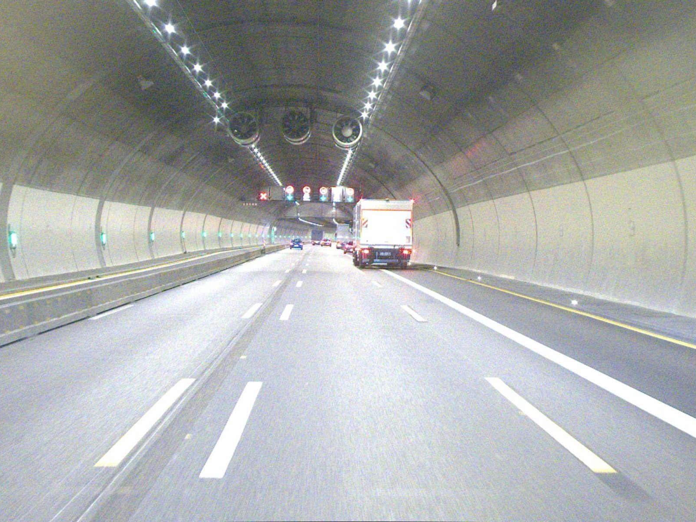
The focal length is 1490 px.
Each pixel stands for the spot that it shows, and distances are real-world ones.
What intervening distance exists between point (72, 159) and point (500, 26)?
2156cm

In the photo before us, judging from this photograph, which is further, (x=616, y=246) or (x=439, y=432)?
(x=616, y=246)

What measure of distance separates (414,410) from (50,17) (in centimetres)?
2392

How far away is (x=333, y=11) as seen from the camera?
43342 mm

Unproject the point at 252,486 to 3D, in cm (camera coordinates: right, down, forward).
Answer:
(-57, 135, 902)

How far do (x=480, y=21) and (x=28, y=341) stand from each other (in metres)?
18.5

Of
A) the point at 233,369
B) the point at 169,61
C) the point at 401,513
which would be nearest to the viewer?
the point at 401,513

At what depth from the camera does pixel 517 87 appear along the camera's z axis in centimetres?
4063

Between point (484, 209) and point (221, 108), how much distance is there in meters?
13.0

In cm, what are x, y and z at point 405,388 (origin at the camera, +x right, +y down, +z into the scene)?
(58, 128, 1516)

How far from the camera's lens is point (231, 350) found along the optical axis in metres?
19.5

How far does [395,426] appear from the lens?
12.0 meters

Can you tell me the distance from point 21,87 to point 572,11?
16.0 meters

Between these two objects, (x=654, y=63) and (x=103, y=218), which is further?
(x=103, y=218)

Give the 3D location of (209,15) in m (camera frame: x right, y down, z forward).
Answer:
(-4.01, -7.08, 43.14)

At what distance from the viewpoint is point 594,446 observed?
1110cm

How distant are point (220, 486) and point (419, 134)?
205 ft

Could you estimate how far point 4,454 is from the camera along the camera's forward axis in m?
10.3

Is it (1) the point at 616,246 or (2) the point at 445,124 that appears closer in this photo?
(1) the point at 616,246

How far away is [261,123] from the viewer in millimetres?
72332

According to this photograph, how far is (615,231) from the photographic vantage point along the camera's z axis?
1476 inches

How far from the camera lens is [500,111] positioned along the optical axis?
46.1 m

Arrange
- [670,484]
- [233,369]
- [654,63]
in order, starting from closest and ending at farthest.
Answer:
[670,484]
[233,369]
[654,63]
